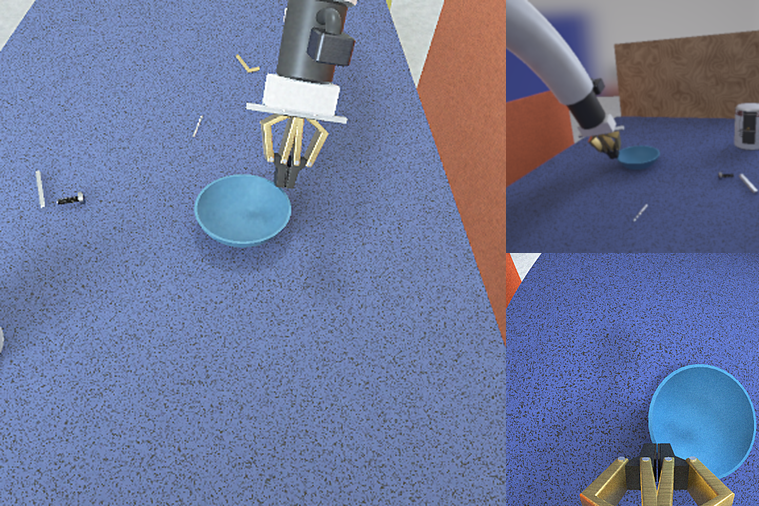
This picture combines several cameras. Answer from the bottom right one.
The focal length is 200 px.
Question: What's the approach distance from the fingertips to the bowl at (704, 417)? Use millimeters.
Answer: 52

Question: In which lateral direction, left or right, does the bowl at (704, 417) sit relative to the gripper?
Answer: right

